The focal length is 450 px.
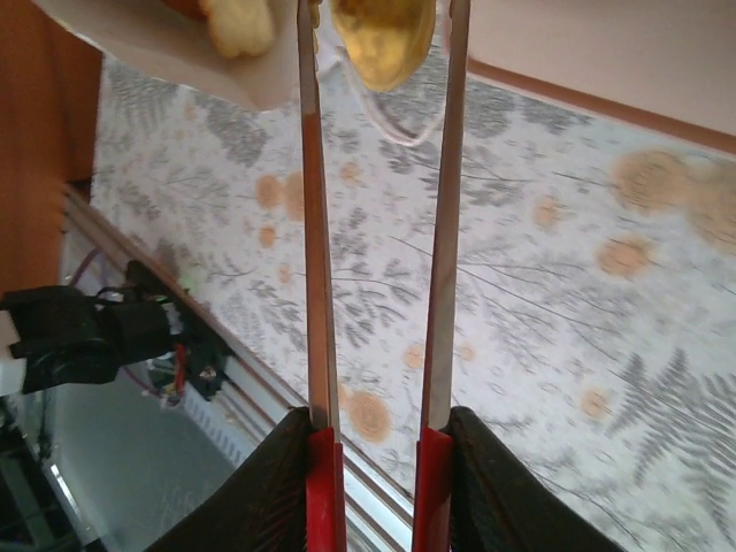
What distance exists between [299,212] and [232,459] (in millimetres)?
270

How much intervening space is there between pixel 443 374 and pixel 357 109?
0.264 metres

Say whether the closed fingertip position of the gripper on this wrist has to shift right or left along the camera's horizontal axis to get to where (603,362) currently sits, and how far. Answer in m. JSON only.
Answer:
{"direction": "right", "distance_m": 0.122}

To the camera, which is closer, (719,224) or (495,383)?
(719,224)

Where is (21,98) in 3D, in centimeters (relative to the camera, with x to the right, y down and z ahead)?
(-43.5, -22.7, 55.3)

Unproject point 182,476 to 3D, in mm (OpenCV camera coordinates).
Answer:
(-223, 233, 528)

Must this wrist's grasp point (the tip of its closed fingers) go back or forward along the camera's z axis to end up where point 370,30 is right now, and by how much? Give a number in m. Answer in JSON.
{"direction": "forward", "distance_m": 0.069}

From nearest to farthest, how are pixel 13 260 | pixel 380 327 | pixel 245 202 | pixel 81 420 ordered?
pixel 380 327 → pixel 245 202 → pixel 13 260 → pixel 81 420

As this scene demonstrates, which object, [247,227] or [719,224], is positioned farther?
[247,227]

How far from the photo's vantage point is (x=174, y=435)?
52.9cm

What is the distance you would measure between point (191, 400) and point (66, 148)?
40.9cm

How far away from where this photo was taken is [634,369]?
228mm

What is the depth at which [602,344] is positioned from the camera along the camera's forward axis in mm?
236

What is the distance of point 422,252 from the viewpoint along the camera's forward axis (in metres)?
0.296

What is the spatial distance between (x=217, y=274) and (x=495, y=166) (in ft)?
0.963

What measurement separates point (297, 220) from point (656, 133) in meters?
0.250

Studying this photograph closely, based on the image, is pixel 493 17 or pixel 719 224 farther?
pixel 493 17

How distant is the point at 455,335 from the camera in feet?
0.953

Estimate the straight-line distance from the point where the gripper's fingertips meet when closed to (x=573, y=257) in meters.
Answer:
0.185

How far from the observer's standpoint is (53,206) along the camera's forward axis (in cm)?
64.6

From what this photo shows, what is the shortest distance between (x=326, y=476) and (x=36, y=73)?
0.685 meters

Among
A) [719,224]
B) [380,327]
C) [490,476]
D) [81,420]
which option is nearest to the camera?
[490,476]

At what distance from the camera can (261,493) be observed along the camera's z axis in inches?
2.36

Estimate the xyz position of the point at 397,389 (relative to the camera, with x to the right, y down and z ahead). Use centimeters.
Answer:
(2.0, 7.8, 32.3)

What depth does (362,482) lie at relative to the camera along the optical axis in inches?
13.83

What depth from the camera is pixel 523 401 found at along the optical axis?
26.6 centimetres

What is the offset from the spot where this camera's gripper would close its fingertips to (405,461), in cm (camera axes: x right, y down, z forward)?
(2.4, 10.0, 23.1)
